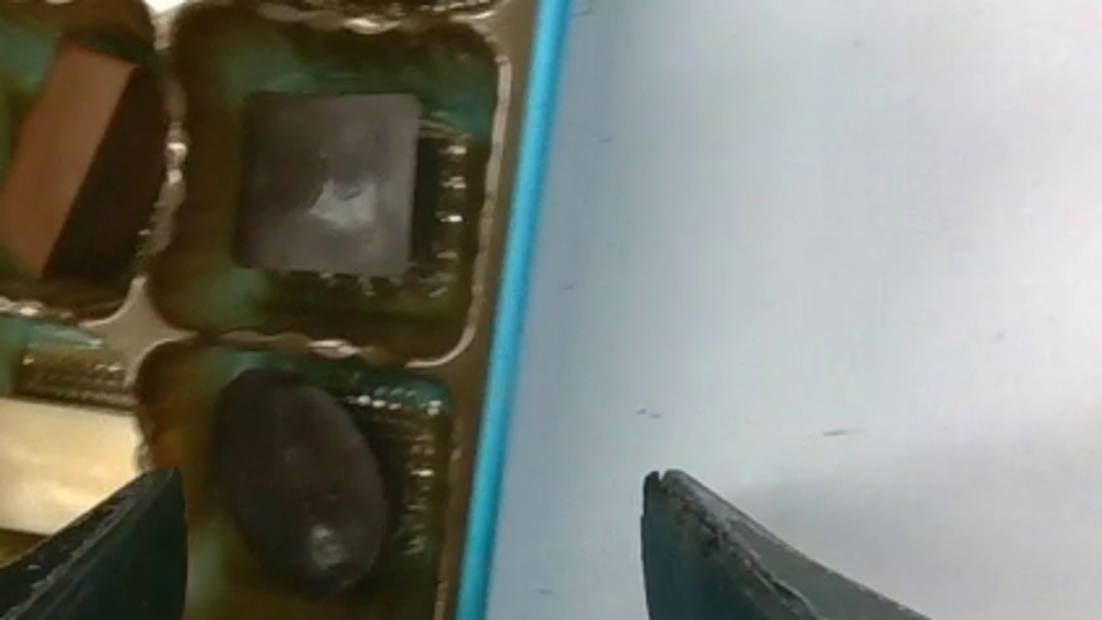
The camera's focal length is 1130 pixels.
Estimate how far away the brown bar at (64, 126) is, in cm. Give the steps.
Real size ≈ 3.2 cm
Edges: (11, 253), (97, 52)
Apparent size = √((97 - 11)² + (253 - 52)²) = 219 px
Distance = focal length · real size / apparent size = 1130 · 3.2 / 219 = 16.5 cm
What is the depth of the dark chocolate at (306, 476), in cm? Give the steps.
Real size ≈ 2.3 cm
Edges: (228, 502), (374, 454)
Apparent size = √((374 - 228)² + (502 - 454)²) = 154 px
Distance = focal length · real size / apparent size = 1130 · 2.3 / 154 = 16.9 cm
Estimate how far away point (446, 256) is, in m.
0.166
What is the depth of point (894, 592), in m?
0.188
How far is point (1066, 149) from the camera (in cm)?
18.0
